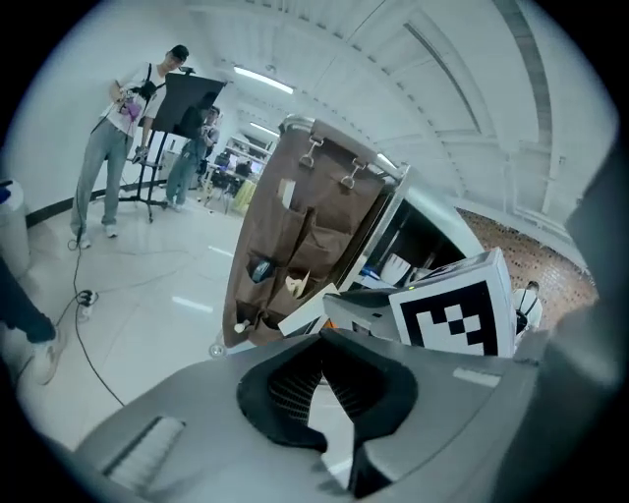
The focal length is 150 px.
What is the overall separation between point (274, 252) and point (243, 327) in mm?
238

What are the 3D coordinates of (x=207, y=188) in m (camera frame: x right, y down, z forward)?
(-2.335, -1.394, 2.631)

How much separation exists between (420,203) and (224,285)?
1262 millimetres

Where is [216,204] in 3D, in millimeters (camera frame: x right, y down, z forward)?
(-1963, -946, 2532)

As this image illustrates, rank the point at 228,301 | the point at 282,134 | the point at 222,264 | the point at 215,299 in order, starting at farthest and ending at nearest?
1. the point at 222,264
2. the point at 215,299
3. the point at 228,301
4. the point at 282,134

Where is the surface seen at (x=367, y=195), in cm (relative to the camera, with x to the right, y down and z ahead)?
(12.0, -13.5, 33.0)

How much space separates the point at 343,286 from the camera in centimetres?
38.0

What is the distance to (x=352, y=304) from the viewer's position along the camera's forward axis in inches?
5.75

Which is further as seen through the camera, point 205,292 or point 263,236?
point 205,292

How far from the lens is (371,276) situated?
42.3cm

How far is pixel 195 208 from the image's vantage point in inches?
76.26

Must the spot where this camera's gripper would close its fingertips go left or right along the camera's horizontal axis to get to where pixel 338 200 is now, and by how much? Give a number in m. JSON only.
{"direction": "right", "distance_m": 0.043}

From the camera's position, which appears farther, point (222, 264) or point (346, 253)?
point (222, 264)

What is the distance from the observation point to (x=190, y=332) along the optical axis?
57.7 cm

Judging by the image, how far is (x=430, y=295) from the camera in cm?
6.7

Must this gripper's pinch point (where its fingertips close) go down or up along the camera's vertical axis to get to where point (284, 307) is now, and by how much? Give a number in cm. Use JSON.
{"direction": "down", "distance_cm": 10.8}

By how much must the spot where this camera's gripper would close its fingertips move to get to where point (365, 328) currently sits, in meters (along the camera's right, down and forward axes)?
(0.032, 0.010, 0.002)

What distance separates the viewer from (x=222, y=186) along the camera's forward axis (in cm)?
292.6

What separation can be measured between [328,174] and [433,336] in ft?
1.07

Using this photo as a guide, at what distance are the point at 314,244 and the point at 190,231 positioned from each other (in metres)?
1.82

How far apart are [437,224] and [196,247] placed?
176.7cm

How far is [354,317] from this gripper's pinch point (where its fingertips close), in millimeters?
32

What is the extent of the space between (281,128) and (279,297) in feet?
1.47

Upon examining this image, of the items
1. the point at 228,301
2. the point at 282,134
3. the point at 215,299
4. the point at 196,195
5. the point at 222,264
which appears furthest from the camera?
the point at 196,195

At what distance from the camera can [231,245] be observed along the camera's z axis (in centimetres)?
161.7

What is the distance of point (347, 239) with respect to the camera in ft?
1.04
